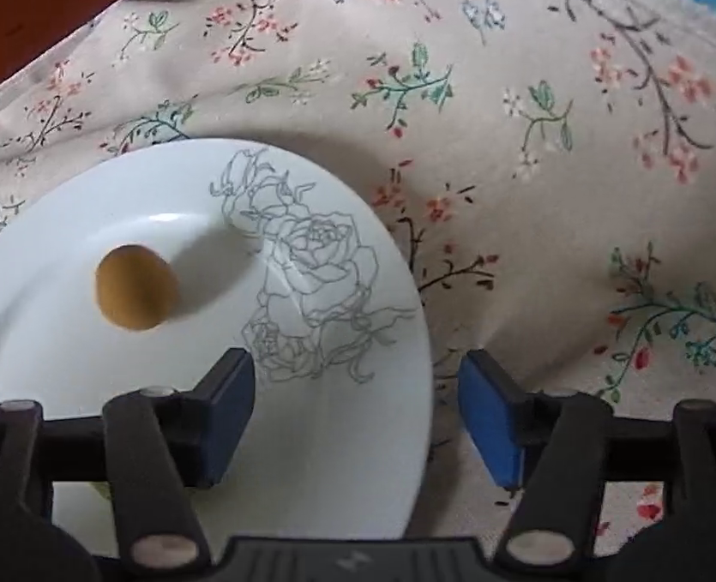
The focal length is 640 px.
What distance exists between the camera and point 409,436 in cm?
16.1

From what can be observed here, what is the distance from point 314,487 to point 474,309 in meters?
0.069

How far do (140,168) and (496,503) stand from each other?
177 millimetres

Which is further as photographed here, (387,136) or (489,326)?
(387,136)

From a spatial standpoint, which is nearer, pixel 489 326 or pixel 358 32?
pixel 489 326

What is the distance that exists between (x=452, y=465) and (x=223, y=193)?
0.123 meters

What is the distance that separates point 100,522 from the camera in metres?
0.171

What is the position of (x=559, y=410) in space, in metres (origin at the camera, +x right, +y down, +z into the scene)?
(0.032, 0.020, 0.098)

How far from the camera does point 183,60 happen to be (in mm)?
282

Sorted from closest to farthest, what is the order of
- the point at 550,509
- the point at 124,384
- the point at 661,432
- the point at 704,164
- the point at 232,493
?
the point at 550,509, the point at 661,432, the point at 704,164, the point at 232,493, the point at 124,384

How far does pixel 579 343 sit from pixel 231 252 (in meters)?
0.117

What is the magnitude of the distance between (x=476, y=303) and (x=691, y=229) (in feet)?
0.228

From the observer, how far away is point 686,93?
0.119 meters

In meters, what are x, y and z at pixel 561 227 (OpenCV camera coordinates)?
(0.062, -0.018, 0.187)

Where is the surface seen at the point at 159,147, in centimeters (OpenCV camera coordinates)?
(-7.8, -5.5, 23.7)

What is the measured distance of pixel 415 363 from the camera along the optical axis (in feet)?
0.554

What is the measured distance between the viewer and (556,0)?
0.452ft

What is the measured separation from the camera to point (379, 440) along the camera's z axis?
165mm

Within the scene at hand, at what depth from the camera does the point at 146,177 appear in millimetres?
234

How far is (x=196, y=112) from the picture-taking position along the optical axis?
0.252 metres

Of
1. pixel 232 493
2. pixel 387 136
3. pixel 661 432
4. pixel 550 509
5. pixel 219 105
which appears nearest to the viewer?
pixel 550 509

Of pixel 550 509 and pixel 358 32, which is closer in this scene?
pixel 550 509

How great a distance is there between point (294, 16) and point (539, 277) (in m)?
0.172
